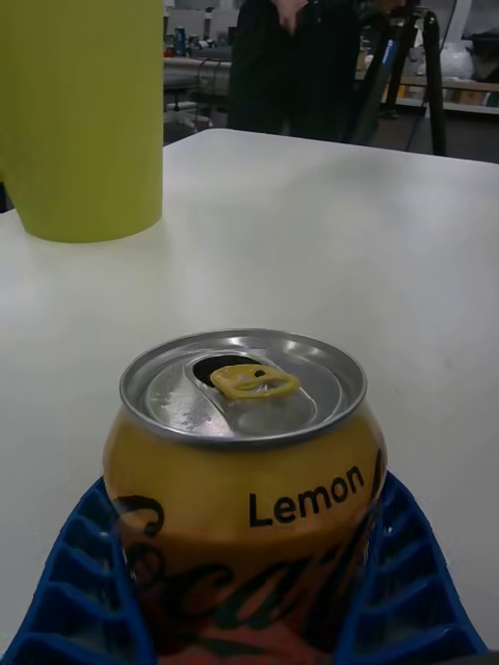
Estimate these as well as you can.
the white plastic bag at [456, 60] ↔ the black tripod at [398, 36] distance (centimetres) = 141.5
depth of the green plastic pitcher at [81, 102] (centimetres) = 34.4
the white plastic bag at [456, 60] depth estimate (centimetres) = 217.9
